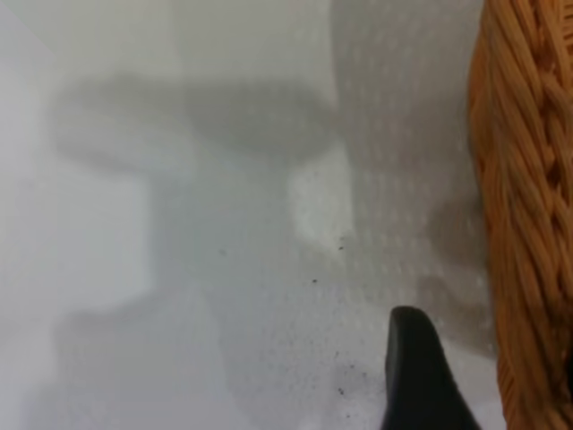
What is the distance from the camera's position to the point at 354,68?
0.200 meters

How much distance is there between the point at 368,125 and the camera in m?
0.203

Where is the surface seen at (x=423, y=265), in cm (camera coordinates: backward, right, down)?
(-21.0, 5.0, 1.7)

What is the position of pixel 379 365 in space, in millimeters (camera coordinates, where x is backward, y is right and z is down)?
(-99, 16, 26)

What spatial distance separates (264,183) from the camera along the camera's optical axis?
0.643 feet

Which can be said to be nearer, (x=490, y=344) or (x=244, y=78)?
(x=244, y=78)

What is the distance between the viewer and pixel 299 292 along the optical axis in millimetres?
201

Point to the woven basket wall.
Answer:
[528, 223]

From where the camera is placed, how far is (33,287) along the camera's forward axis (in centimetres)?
18.3

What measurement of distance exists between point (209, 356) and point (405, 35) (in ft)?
0.450

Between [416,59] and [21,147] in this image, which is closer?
[21,147]

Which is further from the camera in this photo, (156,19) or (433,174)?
(433,174)

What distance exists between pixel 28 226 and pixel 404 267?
0.133 m

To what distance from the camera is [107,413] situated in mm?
190

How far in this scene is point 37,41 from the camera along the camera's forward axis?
17.8 centimetres

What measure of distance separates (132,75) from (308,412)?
0.444ft

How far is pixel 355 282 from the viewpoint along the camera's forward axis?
0.205 m

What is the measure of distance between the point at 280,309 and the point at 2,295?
0.093m
